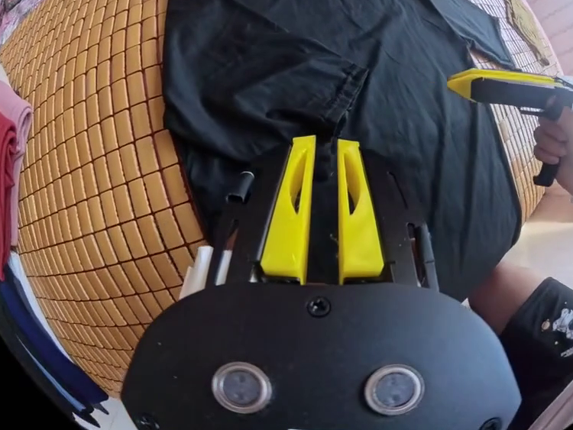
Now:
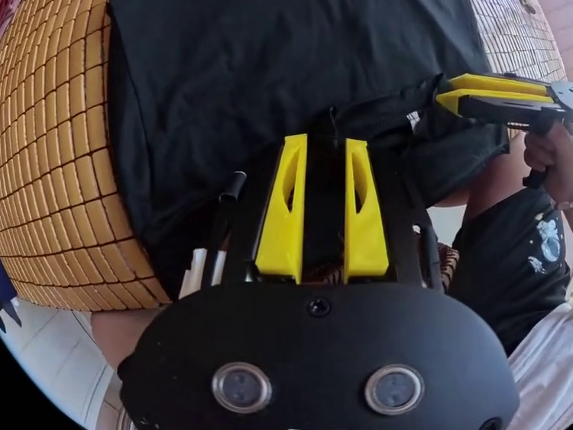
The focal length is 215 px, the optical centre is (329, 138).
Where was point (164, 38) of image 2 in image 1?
hidden
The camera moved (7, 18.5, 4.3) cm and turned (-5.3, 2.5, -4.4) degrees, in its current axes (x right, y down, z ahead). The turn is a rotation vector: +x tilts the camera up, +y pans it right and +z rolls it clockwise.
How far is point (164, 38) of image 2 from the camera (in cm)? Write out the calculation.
Same point in image 1: hidden, so can't triangulate
Depth by eye ≈ 14.6 cm
